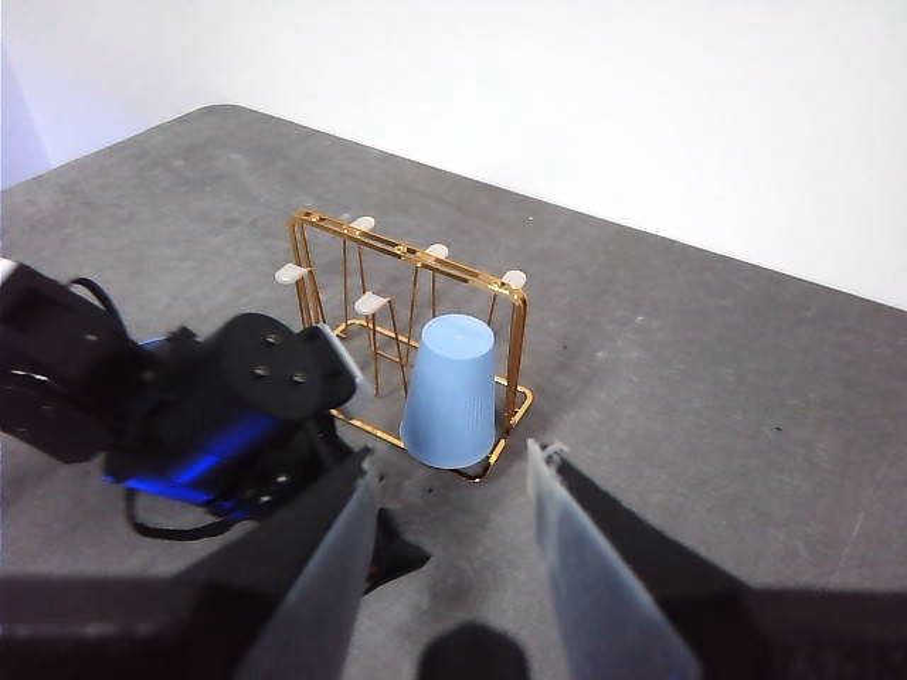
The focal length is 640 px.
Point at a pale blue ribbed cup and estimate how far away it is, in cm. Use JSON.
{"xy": [448, 414], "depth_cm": 48.9}
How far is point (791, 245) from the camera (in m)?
0.806
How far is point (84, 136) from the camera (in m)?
1.337
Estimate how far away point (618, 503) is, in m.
0.102
